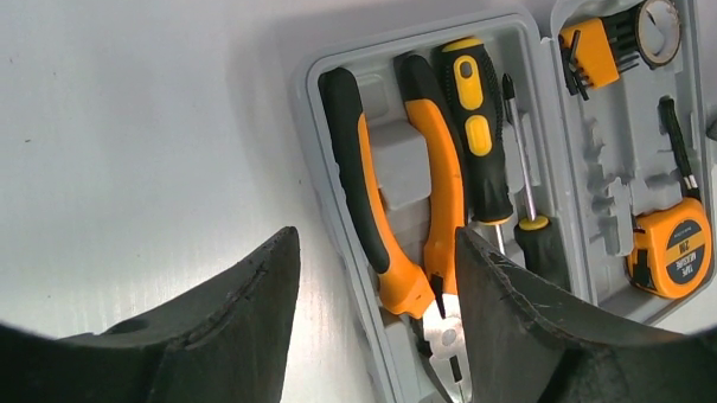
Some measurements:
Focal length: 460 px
If the round orange tape measure slid sideways at a constant speed, which way, right or left, would get it out of the photo sooner? right
If the image is revealed gradually from the bottom up, which of the fat black-and-yellow screwdriver at pixel [472, 122] or the small screwdriver at pixel [539, 241] appears first? the small screwdriver
If this photo were flipped top-to-bottom, would the small screwdriver at pixel [539, 241] be to the right or left of the round orange tape measure? left
To put the fat black-and-yellow screwdriver at pixel [472, 122] at the image centre by turning the camera, should the camera turn right or left? right
From the middle of the image, which direction, right or left, should a sideways sweep go so that it meets the small screwdriver at pixel [539, 241] on its way to the border? right
